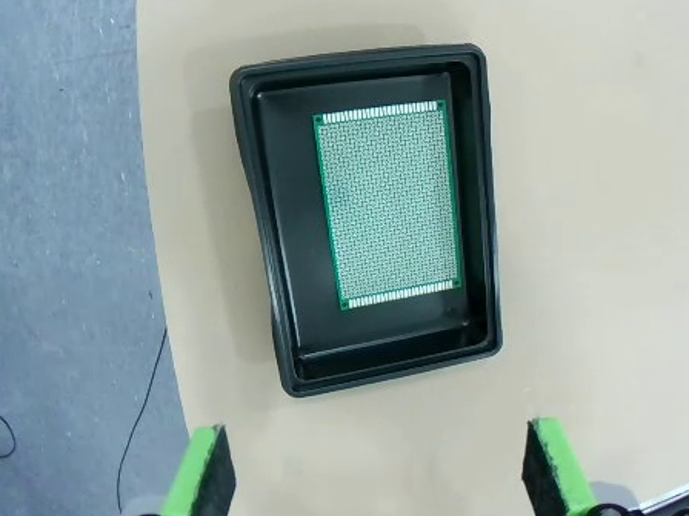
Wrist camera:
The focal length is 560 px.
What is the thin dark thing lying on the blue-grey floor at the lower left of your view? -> It is a thin black cable.
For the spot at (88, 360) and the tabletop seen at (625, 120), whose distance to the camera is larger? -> The spot at (88, 360) is further away.
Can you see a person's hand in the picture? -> No, there isn't one.
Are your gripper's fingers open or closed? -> Open.
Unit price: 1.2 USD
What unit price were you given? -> 1.2 USD.
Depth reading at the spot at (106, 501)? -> Approximately 132.6 centimeters.
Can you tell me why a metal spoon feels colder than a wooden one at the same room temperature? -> Metal conducts heat away from your skin faster than wood does.
